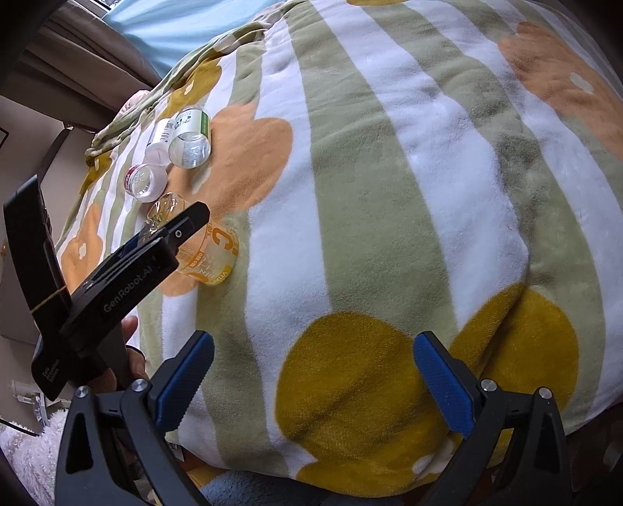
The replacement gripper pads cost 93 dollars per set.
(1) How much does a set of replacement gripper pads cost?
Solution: 93 dollars
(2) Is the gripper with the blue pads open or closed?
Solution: The gripper is open.
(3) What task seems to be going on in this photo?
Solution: Picking up empty plastic bottles
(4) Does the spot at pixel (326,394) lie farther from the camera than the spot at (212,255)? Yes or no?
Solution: no
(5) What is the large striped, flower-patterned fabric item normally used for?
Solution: Keeping warm in bed
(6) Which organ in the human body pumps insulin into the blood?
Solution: The pancreas
